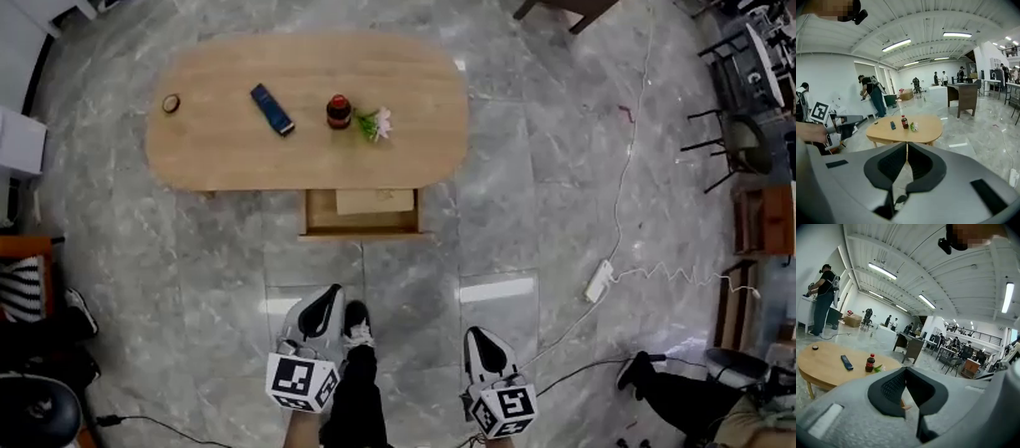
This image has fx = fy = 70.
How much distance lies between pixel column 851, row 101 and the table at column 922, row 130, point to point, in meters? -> 2.56
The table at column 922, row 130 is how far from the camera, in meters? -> 0.64
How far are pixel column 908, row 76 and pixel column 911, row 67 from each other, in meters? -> 0.90
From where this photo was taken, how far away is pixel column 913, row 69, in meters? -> 5.24
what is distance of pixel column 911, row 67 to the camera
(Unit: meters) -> 5.14
